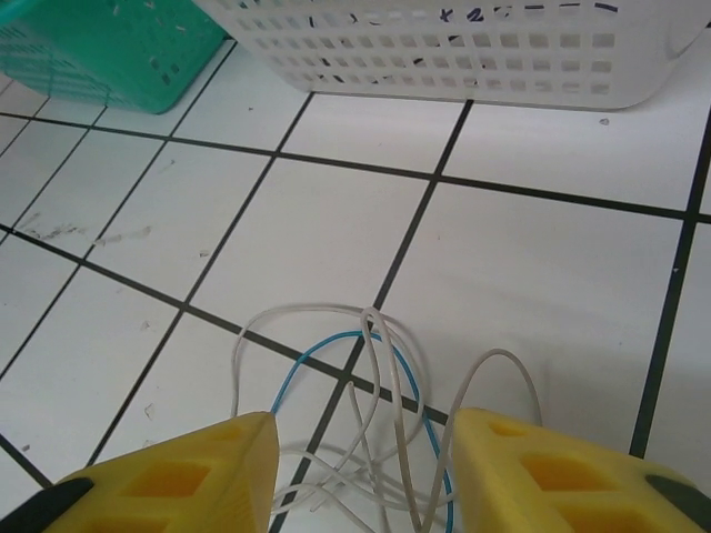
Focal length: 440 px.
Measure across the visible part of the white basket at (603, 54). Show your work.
True span ≈ 19.1 cm
Edges: (256, 54), (681, 54)
Apparent span = 681 - 256 = 425 px
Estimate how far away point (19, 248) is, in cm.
30.7
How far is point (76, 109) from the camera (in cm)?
37.5
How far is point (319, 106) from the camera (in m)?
0.260
